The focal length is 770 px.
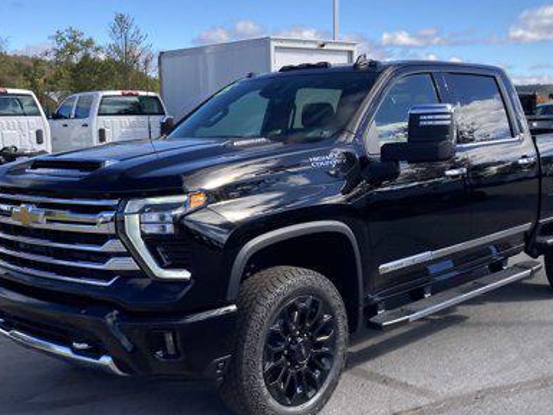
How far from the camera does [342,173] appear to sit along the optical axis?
4199 mm

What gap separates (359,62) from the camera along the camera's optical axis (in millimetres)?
4955

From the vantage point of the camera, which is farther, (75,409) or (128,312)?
(75,409)

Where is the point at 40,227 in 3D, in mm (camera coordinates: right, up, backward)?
(-1191, -103, -3885)

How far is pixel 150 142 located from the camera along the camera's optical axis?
15.5 feet

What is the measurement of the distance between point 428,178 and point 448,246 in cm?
53

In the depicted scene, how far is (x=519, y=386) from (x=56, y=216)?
284 centimetres

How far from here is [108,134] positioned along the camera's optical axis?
1598 cm

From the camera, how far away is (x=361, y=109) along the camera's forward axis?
4.53 meters

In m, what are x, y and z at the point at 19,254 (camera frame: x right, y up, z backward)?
(-1.38, -0.26, -4.10)

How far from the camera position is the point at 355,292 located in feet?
14.1

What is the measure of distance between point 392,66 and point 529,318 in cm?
246

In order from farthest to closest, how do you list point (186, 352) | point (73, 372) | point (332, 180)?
point (73, 372) > point (332, 180) > point (186, 352)

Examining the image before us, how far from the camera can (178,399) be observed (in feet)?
14.5

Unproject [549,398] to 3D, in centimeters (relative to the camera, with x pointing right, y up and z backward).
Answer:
(157, -110, -433)

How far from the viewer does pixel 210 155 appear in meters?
3.94

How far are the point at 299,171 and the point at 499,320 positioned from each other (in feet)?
9.10

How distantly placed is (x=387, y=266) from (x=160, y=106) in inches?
506

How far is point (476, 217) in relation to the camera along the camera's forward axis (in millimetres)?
5214

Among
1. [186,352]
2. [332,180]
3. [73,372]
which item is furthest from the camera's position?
[73,372]

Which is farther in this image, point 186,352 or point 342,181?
point 342,181

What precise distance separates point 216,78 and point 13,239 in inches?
576

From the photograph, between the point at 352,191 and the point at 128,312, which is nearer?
the point at 128,312
